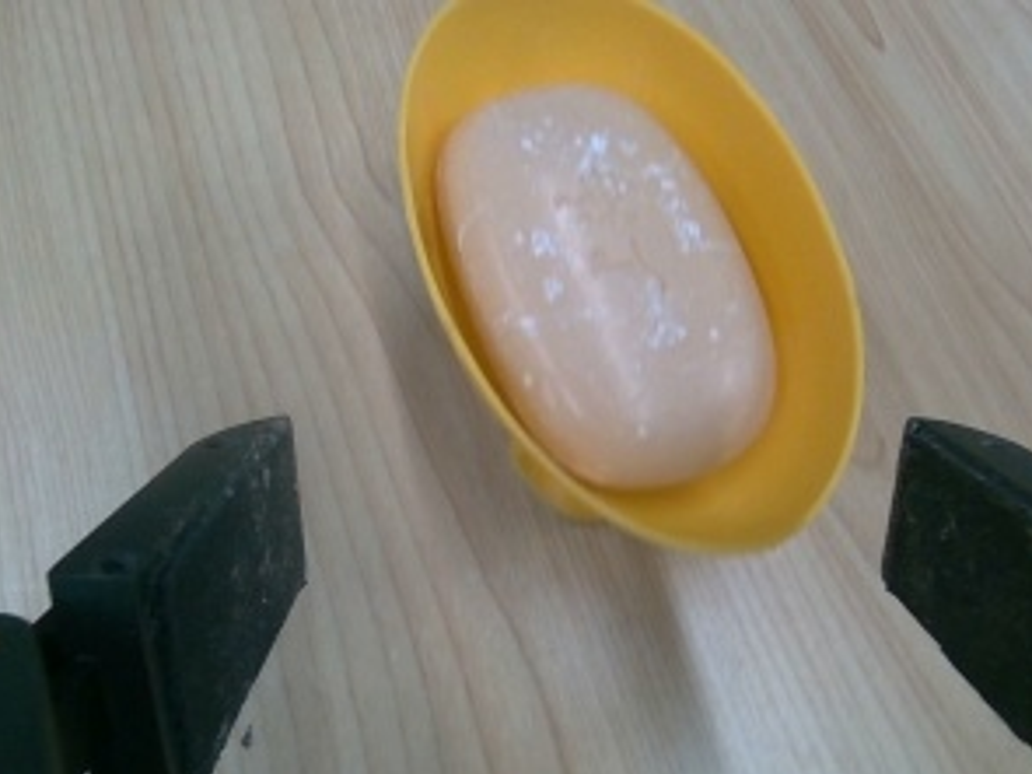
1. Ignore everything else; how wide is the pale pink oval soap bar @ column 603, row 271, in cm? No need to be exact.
Around 5 cm
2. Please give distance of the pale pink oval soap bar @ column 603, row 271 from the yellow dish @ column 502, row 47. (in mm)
Around 59 mm
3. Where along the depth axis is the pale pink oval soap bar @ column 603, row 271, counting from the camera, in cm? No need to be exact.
Around 14 cm
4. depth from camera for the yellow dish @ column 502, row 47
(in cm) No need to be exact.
Around 16 cm
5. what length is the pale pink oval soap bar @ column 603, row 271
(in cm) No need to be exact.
Around 8 cm
